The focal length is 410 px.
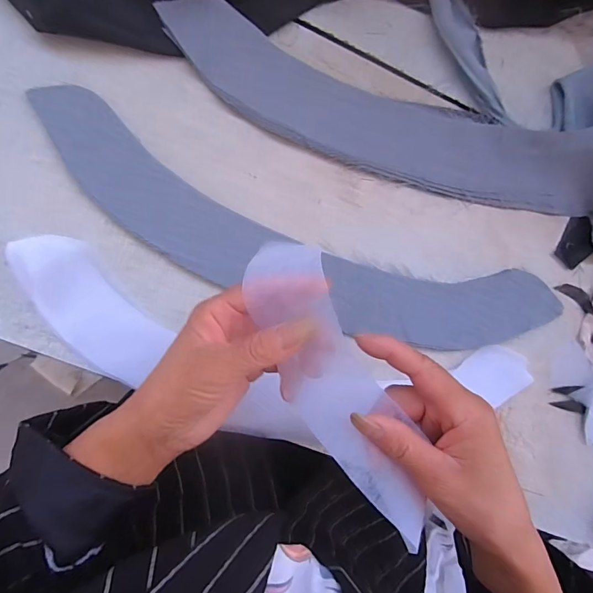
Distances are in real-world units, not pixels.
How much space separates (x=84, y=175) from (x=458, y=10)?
0.353 m

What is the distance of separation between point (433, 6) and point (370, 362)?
33.1 cm

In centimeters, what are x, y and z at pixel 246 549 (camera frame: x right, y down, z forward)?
(-3.0, 15.1, 24.3)

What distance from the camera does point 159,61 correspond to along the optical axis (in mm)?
336

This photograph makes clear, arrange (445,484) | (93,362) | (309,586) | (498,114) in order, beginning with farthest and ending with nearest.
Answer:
(498,114) → (93,362) → (309,586) → (445,484)

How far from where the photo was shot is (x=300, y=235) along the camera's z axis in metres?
0.348

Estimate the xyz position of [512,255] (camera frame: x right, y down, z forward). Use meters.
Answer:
(0.205, -0.039, 0.384)

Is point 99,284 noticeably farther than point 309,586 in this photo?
Yes

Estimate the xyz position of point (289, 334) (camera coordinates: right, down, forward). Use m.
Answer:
(-0.004, 0.020, 0.214)

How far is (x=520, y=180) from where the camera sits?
1.226 ft

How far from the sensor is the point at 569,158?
0.370m

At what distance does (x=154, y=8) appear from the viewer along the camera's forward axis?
32.3 cm

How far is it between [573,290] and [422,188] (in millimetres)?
183

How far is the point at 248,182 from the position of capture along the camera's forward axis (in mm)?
343

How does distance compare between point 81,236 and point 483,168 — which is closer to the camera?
point 81,236

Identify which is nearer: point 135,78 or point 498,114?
point 135,78

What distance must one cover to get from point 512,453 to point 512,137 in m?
0.289

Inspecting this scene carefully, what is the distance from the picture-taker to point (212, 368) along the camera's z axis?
0.215m

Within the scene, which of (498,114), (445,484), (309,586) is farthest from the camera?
(498,114)

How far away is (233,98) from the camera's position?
1.102 feet

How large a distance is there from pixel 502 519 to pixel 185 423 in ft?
0.595

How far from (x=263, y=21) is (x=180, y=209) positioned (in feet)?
0.590

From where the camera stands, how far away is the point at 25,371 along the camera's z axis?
2.315ft
